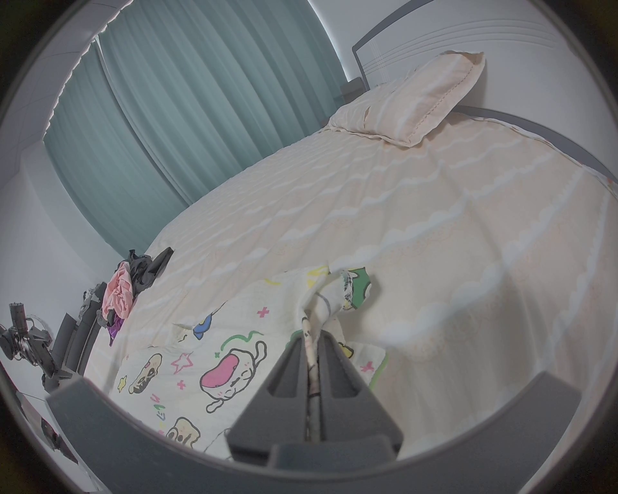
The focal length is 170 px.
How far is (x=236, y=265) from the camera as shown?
0.231 m

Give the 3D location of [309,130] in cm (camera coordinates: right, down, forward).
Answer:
(0.2, -98.9, 122.6)

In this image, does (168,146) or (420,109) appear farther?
(168,146)

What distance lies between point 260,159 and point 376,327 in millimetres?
1494

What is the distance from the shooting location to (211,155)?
1178 millimetres

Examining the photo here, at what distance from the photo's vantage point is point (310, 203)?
0.862ft

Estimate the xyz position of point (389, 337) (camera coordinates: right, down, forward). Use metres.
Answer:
(0.053, 0.059, 0.096)

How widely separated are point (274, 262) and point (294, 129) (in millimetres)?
1388

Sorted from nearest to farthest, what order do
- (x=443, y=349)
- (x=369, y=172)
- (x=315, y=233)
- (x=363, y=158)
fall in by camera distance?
(x=443, y=349) < (x=315, y=233) < (x=369, y=172) < (x=363, y=158)

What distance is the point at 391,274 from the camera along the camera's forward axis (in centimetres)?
12.6

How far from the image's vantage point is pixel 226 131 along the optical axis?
1084 millimetres

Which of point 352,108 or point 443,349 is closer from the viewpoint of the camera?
point 443,349

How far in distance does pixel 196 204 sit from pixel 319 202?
1110mm

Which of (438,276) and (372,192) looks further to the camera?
(372,192)

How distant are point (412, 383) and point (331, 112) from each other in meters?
1.668

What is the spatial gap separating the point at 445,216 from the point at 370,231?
0.079 meters

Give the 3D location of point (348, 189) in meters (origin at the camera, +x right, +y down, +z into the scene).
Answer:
(0.061, -0.089, 0.244)

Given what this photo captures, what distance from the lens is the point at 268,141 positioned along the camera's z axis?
1201 mm

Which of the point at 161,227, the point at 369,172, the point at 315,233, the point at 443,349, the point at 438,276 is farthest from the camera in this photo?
the point at 161,227

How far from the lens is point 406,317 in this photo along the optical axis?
9.9 centimetres

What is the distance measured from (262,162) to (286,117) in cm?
58.4

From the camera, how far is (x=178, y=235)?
609mm

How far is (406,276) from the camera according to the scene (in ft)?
0.389
